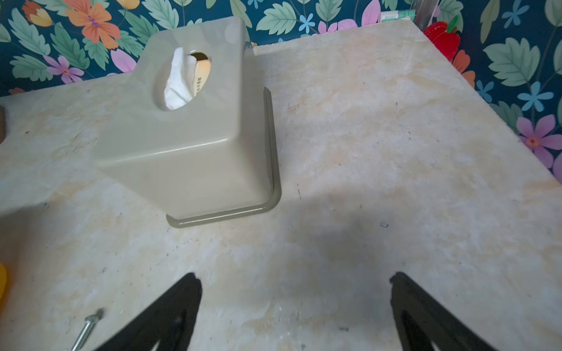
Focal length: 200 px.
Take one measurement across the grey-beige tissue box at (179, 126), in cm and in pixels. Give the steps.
Actual span ≈ 19.3 cm
Edge pixels: (97, 142), (272, 110)
Apparent span = √((272 − 97)² + (142 − 110)²) = 178 px
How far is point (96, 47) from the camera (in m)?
0.38
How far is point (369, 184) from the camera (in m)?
0.21
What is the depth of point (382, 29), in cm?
37.1
